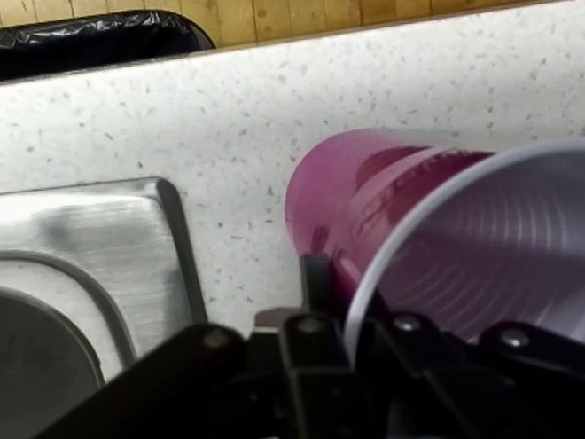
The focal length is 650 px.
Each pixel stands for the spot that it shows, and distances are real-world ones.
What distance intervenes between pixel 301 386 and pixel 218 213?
16.0cm

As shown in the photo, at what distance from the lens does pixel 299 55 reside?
246 mm

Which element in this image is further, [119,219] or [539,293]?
[119,219]

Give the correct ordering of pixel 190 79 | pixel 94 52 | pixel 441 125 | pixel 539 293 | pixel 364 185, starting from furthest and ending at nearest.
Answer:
pixel 94 52, pixel 441 125, pixel 190 79, pixel 539 293, pixel 364 185

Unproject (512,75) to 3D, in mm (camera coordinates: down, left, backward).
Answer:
(-55, -83, -262)

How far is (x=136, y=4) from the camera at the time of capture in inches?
40.40

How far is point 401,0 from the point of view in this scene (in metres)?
1.10

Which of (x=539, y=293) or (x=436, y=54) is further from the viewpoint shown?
(x=436, y=54)

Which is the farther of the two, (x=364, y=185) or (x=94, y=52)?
(x=94, y=52)

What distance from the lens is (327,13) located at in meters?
1.08

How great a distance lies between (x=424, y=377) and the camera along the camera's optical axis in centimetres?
10.9

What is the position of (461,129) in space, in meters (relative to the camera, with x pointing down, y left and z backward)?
(-0.035, -0.065, -0.266)

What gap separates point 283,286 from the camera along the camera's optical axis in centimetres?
27.2

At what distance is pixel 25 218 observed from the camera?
0.24 metres

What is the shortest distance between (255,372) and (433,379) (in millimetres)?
34

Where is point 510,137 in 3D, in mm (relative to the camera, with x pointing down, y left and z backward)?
(-32, -85, -269)

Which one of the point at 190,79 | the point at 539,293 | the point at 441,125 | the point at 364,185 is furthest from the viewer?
the point at 441,125

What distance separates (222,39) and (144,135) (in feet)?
2.83

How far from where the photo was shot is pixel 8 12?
3.256 ft

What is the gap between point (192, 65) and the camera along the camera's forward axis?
0.24m

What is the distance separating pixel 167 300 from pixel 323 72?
4.31 inches

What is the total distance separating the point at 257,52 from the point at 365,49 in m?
0.04

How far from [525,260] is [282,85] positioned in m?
0.11
